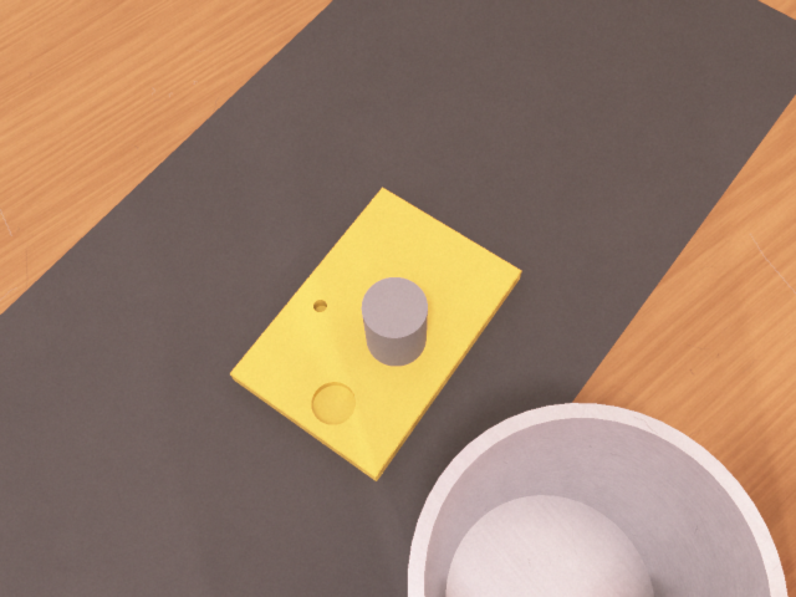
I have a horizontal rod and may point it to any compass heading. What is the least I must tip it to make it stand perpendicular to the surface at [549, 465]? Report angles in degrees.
8

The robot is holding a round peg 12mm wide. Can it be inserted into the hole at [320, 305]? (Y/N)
N.

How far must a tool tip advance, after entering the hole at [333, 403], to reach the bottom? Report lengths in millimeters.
5

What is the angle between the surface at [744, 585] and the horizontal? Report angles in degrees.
87

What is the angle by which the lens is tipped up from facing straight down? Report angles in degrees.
24

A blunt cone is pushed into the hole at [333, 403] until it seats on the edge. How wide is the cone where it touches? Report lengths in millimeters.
17

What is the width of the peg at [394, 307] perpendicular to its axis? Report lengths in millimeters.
24

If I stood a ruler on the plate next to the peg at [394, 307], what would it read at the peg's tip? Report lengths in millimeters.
32

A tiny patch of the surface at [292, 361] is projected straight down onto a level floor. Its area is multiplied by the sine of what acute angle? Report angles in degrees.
90

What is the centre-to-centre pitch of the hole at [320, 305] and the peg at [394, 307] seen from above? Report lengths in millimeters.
35

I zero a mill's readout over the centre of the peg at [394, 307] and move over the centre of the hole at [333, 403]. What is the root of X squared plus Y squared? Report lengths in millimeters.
37

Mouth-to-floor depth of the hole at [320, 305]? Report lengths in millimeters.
7

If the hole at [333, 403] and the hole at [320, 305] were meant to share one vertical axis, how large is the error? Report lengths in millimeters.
42

